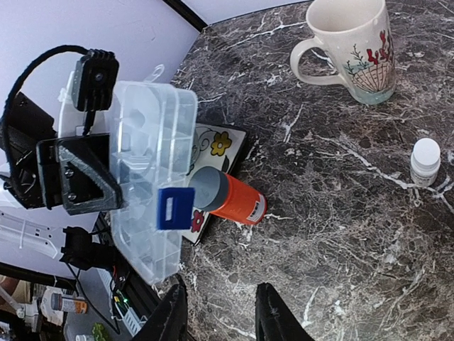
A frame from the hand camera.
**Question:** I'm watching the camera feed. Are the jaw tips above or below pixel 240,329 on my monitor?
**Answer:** above

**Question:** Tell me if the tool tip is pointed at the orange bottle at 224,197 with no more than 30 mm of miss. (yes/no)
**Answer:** no

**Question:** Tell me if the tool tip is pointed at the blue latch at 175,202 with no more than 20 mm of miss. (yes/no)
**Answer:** no

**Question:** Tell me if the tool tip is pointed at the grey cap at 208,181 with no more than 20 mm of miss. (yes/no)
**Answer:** no

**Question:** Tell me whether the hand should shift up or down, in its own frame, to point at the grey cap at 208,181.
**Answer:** down

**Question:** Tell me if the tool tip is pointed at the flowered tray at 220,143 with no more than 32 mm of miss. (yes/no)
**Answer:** no

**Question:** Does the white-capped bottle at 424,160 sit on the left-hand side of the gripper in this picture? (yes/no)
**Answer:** no

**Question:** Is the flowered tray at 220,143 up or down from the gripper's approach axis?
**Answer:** down

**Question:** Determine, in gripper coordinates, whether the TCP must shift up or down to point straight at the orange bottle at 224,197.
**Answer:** down

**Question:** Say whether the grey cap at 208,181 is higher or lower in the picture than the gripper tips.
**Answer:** higher

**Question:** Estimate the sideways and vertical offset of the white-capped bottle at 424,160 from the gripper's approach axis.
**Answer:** 188 mm right, 23 mm up

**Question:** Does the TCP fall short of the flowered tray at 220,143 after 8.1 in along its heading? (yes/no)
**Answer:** yes

